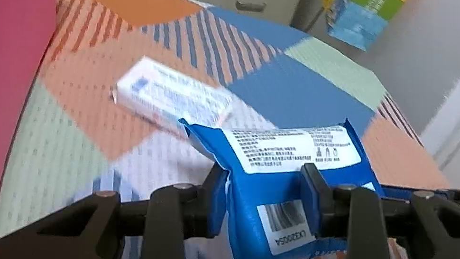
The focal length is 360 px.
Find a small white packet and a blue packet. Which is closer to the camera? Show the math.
Small white packet: pixel (155, 92), depth ~ 23.9 cm
Blue packet: pixel (269, 227), depth ~ 13.6 cm
Comparison: 13.6 < 23.9
Closer: blue packet
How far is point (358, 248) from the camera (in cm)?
6.9
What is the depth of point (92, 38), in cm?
30.4
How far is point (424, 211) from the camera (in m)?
0.086
